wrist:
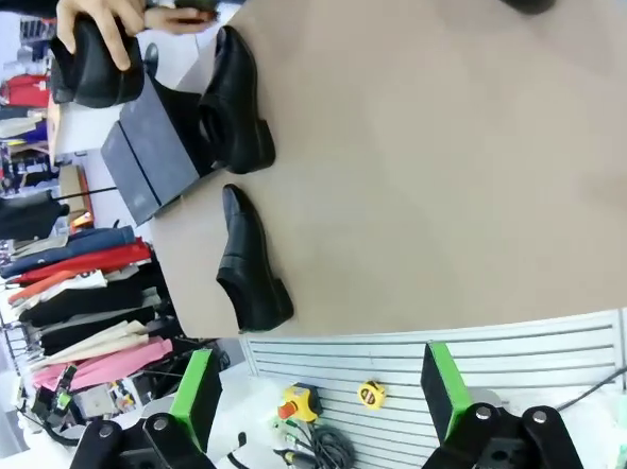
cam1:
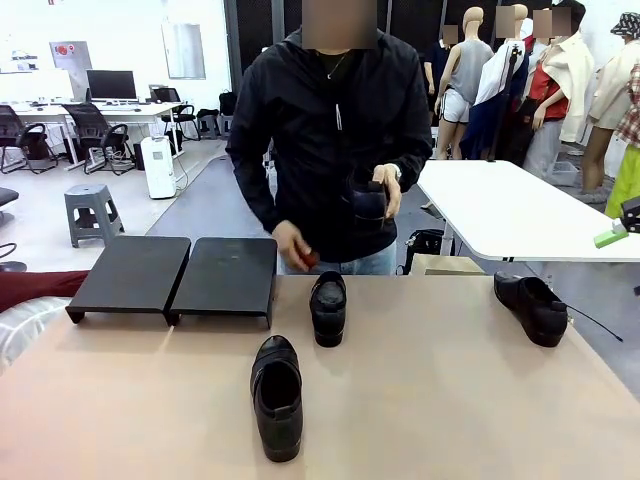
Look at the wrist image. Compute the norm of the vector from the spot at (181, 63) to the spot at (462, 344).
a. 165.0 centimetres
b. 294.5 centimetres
b
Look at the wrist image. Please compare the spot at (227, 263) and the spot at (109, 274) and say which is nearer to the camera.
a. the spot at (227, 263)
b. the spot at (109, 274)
a
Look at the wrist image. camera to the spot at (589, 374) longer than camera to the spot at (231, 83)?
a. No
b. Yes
a
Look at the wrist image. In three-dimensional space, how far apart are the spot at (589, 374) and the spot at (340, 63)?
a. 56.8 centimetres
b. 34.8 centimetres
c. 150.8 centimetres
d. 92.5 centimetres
a
